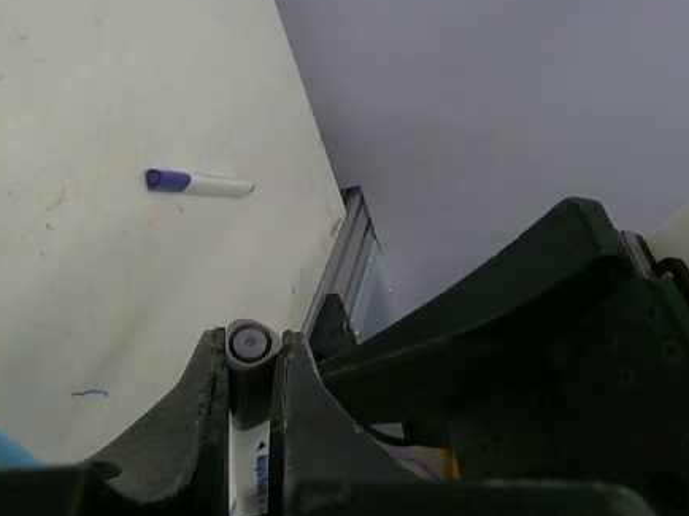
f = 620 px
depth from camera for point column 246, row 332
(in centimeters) 13.0 cm from the camera.
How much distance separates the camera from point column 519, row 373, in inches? Point column 519, row 373 sits about 7.2 in away.
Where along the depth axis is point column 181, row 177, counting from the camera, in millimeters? About 368 mm.
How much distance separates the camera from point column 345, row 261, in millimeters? Approximately 653 mm.
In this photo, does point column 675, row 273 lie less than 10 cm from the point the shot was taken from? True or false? false
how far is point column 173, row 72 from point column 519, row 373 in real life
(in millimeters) I'd say 306 mm.
